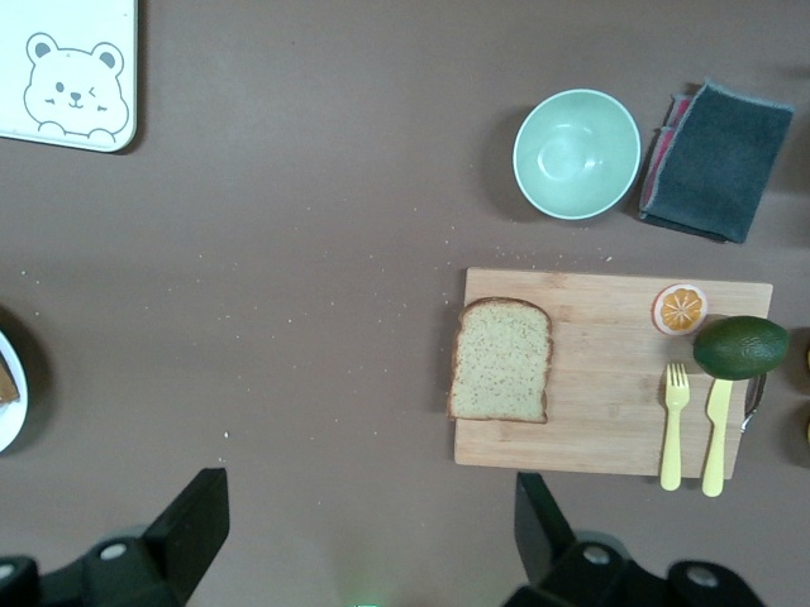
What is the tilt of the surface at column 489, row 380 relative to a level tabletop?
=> 2 deg
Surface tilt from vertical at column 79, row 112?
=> 89 deg
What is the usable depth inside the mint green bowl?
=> 0.041 meters
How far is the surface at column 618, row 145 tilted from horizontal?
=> 55 deg
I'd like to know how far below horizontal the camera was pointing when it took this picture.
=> 77 deg
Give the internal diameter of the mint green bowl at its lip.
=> 0.109 meters
